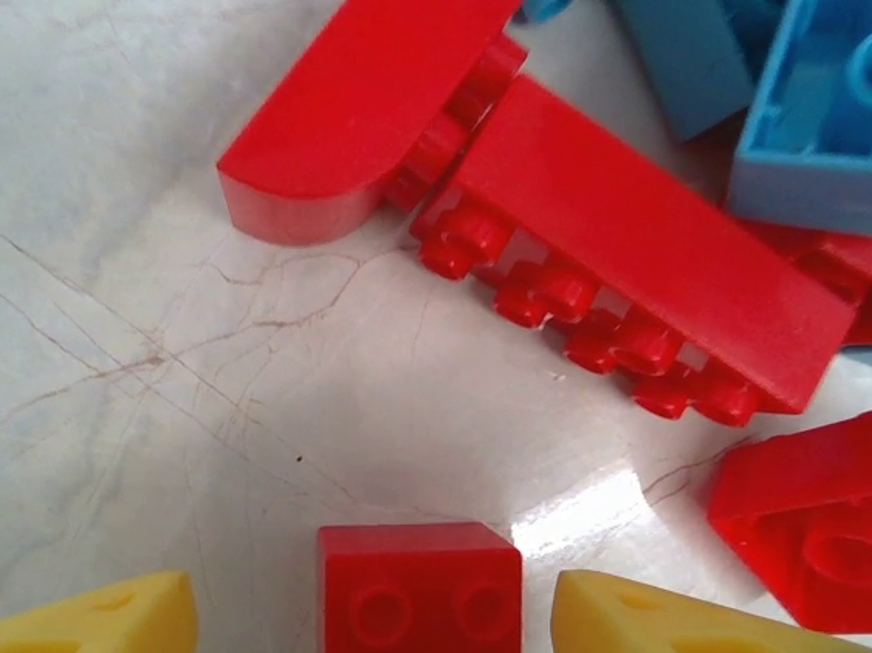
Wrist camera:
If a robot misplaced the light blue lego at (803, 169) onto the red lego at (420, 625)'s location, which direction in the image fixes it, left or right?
Right.
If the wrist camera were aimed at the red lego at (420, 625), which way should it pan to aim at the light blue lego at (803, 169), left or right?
Right.
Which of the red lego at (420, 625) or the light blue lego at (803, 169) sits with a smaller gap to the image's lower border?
The red lego.
